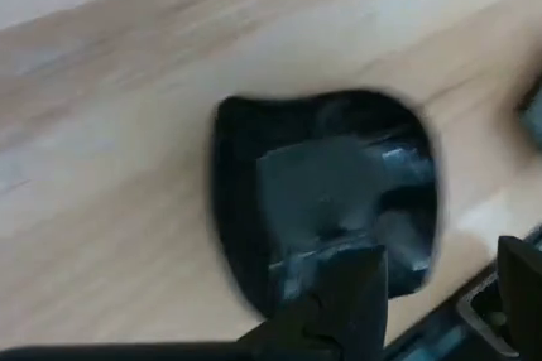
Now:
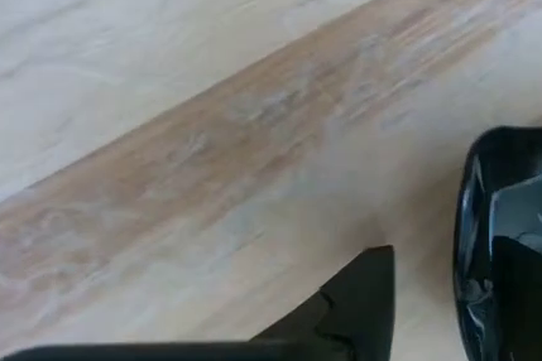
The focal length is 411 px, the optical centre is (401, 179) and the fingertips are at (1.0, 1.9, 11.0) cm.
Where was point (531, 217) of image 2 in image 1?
[300, 178]
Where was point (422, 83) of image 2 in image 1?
[193, 61]
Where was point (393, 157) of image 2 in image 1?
[167, 119]
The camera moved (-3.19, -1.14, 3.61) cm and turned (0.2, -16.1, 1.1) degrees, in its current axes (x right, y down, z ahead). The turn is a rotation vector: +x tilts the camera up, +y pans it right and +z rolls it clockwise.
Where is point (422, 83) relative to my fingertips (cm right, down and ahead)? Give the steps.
In image 1: (193, 61)
Lens distortion: small
Without the rotation = (193, 61) rotated by (-0.2, 16.1, -1.1) degrees = (321, 76)
Disparity in x = 321 - 422 = -101 px
Pixels from centre = 321 - 401 = -80 px
Depth = (focal length * move right - pixels from centre * move ahead) / disparity = (411 * (-3.19) - (-80) * 3.61) / (-101) = (-1311.09 - (-288.8)) / (-101) = -1022.29 / (-101) = 10.1 cm
Right of the camera = (x - centre x) * depth / focal length = (422 - 401) * 10.1 / 411 = 0.5 cm
Down from the camera = (y - centre y) * depth / focal length = (83 - 179) * 10.1 / 411 = -2.4 cm
Offset = (right, down, depth) - fingertips = (0.5, -2.4, 10.1) - (1.0, 1.9, 11.0) = (-0.5, -4.3, -0.9) cm
Would the fingertips close on that exact spot? no
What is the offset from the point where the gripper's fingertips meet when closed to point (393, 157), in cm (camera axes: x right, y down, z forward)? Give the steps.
In image 1: (167, 119)
Lens distortion: small
Without the rotation = (167, 119) rotated by (-0.2, 16.1, -1.1) degrees = (301, 130)
Disparity in x = 301 - 393 = -92 px
Pixels from centre = 301 - 401 = -100 px
Depth = (focal length * move right - pixels from centre * move ahead) / disparity = (411 * (-3.19) - (-100) * 3.61) / (-92) = (-1311.09 - (-361)) / (-92) = -950.09 / (-92) = 10.3 cm
Right of the camera = (x - centre x) * depth / focal length = (393 - 401) * 10.3 / 411 = -0.2 cm
Down from the camera = (y - centre y) * depth / focal length = (157 - 179) * 10.3 / 411 = -0.6 cm
Offset = (right, down, depth) - fingertips = (-0.2, -0.6, 10.3) - (1.0, 1.9, 11.0) = (-1.2, -2.5, -0.7) cm
Would the fingertips close on that exact spot? no
